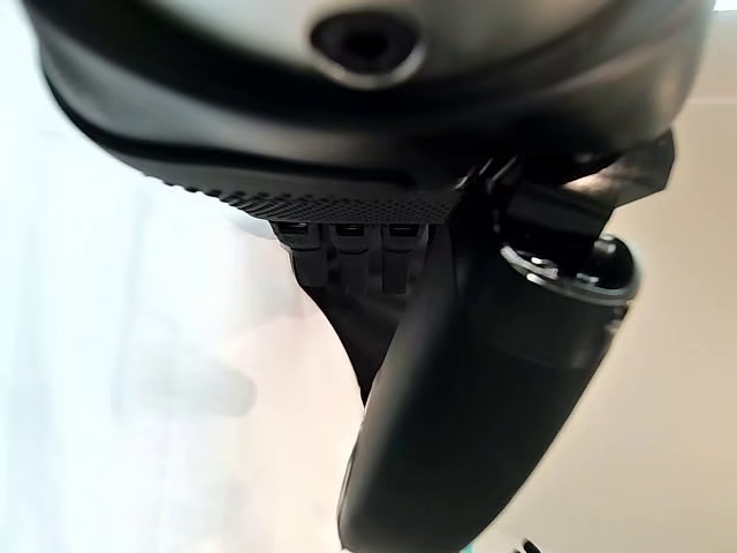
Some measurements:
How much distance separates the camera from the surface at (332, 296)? 0.158 meters.
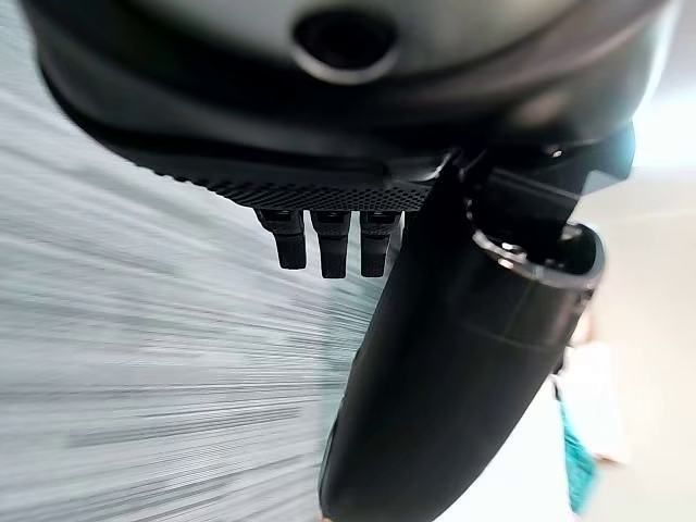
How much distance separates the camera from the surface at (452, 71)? 0.044 meters.
